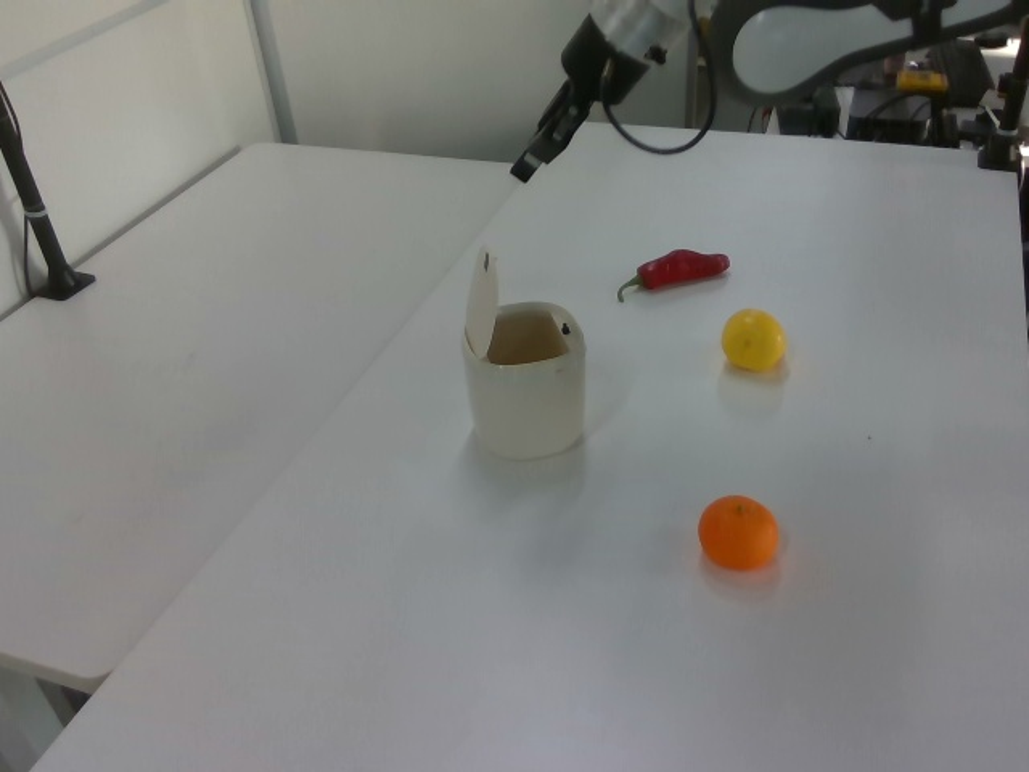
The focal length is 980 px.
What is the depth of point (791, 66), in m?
0.761
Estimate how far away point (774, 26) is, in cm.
74.7
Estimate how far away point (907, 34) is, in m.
0.748
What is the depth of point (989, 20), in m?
0.740
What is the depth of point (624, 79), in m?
0.899
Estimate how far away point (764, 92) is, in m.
0.780
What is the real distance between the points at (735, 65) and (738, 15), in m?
0.037
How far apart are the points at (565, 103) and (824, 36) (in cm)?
25.3
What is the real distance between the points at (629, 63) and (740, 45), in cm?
15.6
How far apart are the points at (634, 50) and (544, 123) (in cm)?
12.6
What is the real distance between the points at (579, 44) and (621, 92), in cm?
5.8
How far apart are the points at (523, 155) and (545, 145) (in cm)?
6.3
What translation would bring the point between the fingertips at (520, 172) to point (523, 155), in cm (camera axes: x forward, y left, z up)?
-2.2, -0.3, 1.3
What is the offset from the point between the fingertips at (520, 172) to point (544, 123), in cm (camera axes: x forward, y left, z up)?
-6.0, -2.3, 3.6
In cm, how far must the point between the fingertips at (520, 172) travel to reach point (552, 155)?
7.8
